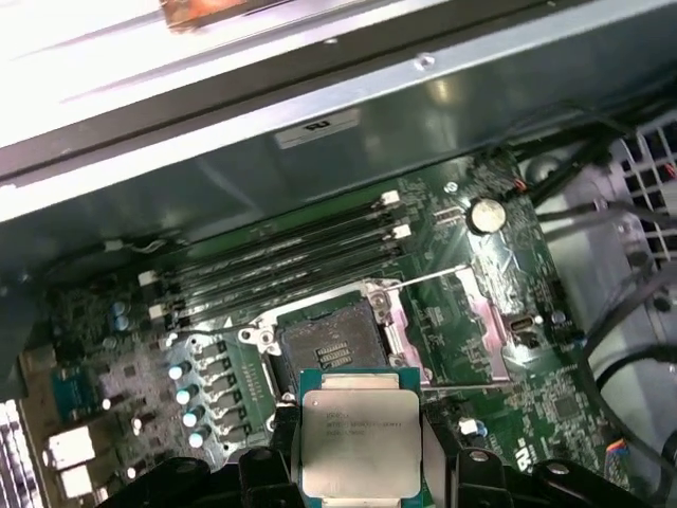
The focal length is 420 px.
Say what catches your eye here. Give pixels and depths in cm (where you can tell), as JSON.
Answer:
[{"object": "cpu cover", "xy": [490, 327], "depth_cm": 24.9}, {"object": "thin wire lever", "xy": [449, 271]}]

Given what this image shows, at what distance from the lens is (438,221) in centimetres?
25.6

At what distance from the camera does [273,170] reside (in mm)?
174

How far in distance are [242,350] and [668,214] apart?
10.18 inches

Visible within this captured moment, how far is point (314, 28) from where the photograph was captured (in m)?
0.281

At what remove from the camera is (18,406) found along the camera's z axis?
21.7 centimetres

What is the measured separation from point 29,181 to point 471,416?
0.225 m

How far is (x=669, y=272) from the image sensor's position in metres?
0.185

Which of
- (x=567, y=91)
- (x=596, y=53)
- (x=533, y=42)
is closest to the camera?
(x=533, y=42)

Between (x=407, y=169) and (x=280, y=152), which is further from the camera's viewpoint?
(x=407, y=169)

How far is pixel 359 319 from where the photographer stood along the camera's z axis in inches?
9.76

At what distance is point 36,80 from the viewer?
0.277m

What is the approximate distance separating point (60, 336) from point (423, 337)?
0.216 meters

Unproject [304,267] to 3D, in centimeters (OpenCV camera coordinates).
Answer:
(-1.9, 0.5, 25.4)

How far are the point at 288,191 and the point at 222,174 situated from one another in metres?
0.062

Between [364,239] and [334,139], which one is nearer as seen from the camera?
[334,139]

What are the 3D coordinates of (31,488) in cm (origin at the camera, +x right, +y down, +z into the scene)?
(-15.6, 11.7, 21.2)

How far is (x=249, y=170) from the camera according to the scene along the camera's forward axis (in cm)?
16.0
